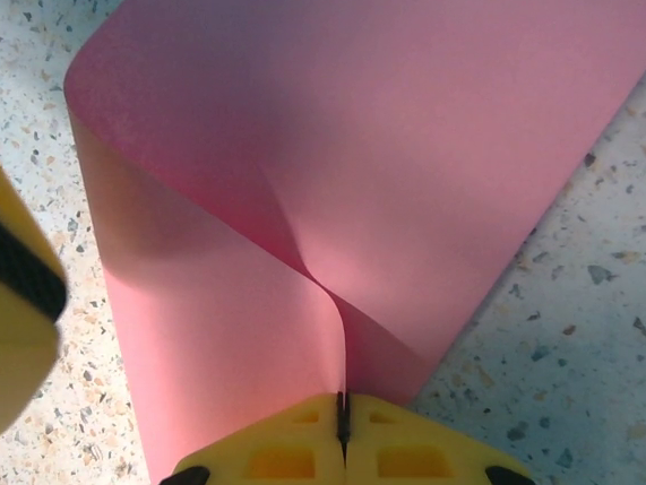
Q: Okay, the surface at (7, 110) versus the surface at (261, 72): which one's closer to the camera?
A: the surface at (261, 72)
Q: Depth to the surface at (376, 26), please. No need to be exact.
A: roughly 9 cm
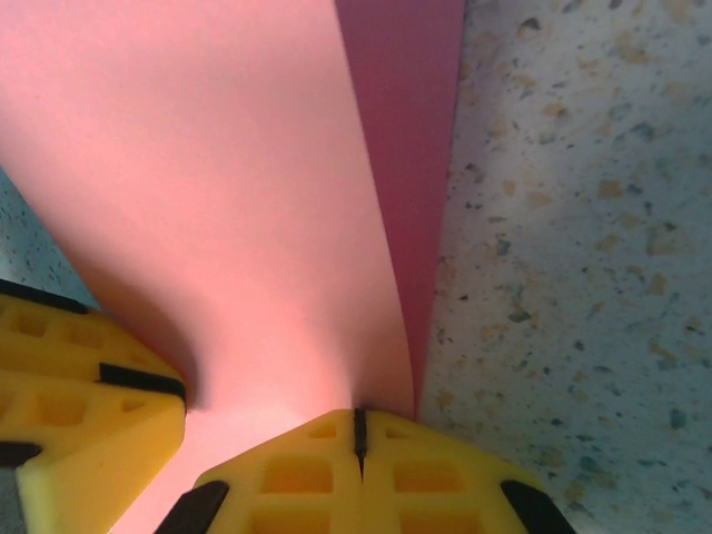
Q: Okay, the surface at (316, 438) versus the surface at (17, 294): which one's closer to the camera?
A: the surface at (316, 438)
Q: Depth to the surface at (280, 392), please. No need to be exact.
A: roughly 10 cm
